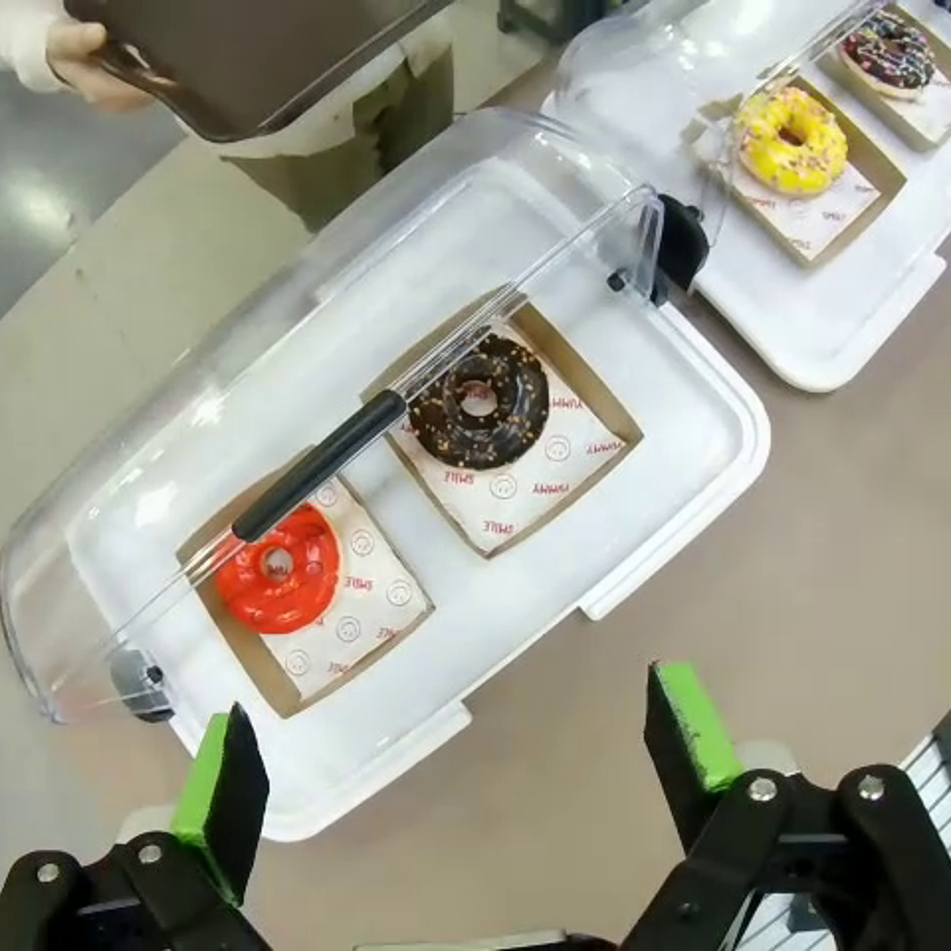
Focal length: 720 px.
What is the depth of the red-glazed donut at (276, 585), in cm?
49.9
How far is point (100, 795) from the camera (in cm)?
52.4
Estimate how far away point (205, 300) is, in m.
1.551
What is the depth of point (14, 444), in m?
1.650
